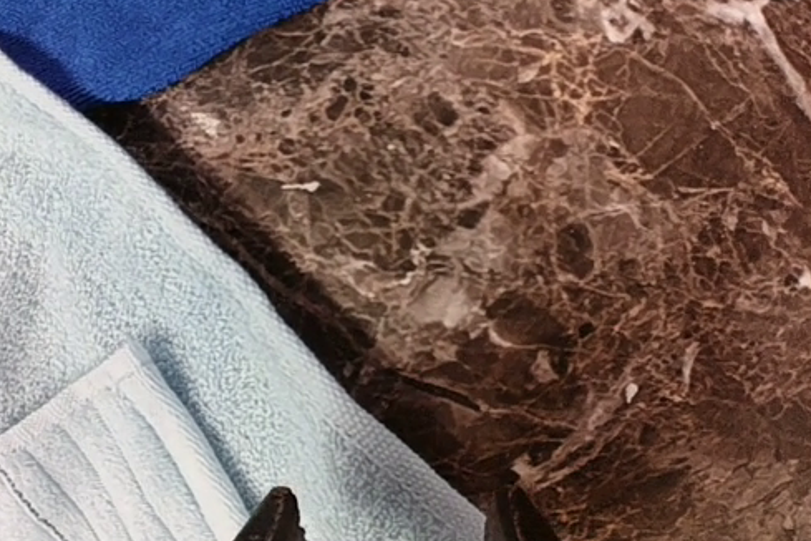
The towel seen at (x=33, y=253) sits 0.117 m from the gripper's fingertips.
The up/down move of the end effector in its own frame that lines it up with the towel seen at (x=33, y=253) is 0.021 m up.
